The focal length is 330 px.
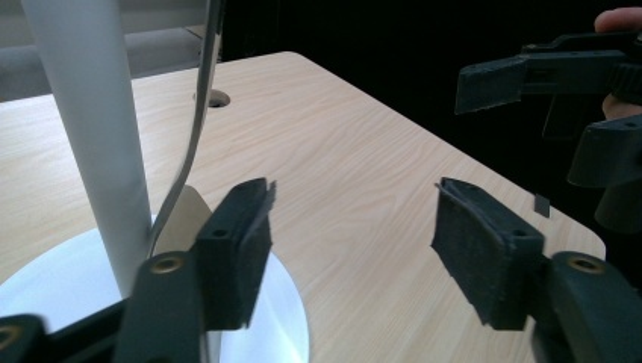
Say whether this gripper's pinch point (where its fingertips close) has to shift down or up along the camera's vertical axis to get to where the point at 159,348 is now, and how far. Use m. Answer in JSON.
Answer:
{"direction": "down", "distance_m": 0.017}

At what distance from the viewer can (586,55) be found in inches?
6.67

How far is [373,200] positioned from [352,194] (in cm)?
2.6

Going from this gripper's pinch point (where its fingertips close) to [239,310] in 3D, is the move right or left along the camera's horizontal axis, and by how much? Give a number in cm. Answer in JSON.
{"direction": "left", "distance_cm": 2.8}

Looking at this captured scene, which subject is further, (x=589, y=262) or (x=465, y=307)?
(x=465, y=307)

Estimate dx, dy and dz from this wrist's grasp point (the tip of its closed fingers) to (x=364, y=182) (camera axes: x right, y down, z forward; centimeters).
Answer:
(4.3, -0.7, 28.9)

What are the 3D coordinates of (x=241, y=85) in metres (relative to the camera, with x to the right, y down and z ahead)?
(-0.121, -0.146, 0.498)

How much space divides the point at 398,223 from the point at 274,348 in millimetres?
195

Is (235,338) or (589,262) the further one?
(235,338)

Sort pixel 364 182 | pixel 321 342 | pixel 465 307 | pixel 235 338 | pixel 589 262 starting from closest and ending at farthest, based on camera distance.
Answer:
pixel 589 262 < pixel 235 338 < pixel 321 342 < pixel 465 307 < pixel 364 182

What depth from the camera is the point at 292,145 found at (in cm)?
42.1

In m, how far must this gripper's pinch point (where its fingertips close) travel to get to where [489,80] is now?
0.116

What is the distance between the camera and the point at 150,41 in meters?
1.640

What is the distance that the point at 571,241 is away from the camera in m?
0.419

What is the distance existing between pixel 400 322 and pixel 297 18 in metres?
1.077

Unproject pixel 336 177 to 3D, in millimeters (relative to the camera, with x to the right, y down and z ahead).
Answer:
(19, -5, 396)

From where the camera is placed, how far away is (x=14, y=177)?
289 mm

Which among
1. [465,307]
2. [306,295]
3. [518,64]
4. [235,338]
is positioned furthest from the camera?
[465,307]

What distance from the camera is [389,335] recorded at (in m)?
0.268

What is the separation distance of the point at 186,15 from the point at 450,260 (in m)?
1.771

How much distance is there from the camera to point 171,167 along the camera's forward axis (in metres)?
0.342

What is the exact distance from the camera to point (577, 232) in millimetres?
436

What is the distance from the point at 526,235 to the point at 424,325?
0.246 m

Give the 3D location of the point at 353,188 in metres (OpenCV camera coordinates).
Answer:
(0.038, 0.008, 0.390)

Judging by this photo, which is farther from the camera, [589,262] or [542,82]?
[542,82]

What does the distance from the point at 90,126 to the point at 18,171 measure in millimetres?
287

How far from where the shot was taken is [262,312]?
24.5 cm
